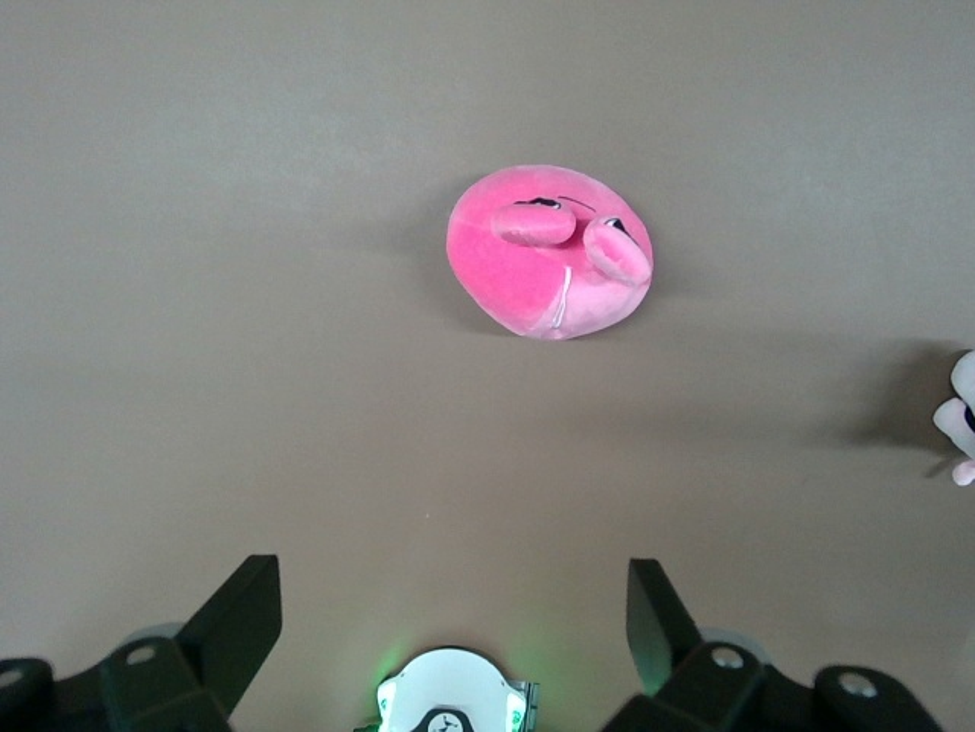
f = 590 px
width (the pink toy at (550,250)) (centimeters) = 17.3
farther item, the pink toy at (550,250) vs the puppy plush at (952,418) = puppy plush
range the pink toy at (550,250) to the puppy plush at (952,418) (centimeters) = 46.5
